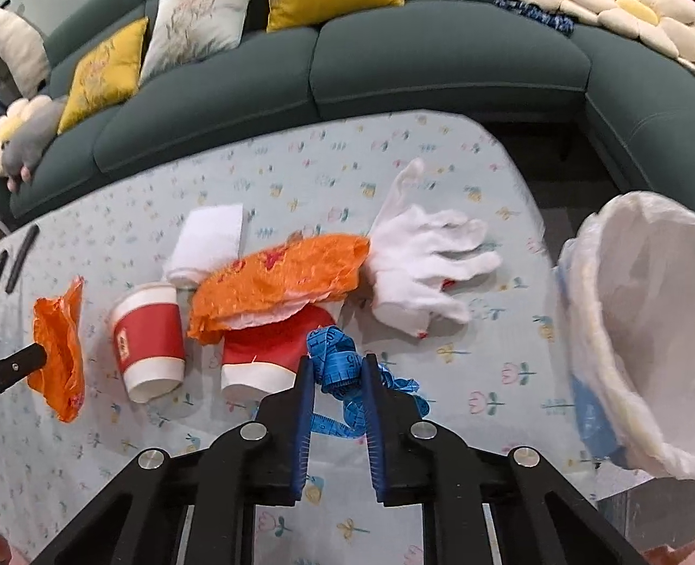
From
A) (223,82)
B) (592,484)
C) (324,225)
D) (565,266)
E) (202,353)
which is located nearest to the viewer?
(592,484)

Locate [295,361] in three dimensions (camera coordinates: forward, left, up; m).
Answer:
(0.195, 0.031, -0.047)

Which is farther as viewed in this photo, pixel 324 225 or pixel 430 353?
pixel 324 225

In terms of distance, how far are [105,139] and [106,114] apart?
0.192 m

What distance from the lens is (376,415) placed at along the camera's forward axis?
0.084m

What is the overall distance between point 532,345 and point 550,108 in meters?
0.752

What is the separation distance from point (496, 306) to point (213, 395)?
22.0 centimetres

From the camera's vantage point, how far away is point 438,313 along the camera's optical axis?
0.214m

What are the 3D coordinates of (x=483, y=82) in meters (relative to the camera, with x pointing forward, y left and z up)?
(0.613, -0.306, 0.445)

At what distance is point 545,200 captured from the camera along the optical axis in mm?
799

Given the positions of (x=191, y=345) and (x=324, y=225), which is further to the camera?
(x=324, y=225)

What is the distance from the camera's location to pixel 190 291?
0.288 m

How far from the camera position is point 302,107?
0.701 m

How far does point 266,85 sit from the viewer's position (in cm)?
66.9

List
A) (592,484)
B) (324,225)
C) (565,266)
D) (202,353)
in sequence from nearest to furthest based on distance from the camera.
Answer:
(592,484), (565,266), (202,353), (324,225)

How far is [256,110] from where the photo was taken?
2.281 feet

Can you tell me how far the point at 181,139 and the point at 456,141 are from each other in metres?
0.712

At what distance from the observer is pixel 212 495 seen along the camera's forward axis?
52 mm

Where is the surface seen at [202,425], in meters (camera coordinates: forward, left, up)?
(0.220, 0.108, -0.107)

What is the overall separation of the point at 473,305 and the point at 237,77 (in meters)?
0.779

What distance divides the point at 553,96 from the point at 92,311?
97.3 centimetres

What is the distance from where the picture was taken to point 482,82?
61.3 cm

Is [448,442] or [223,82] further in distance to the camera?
[223,82]
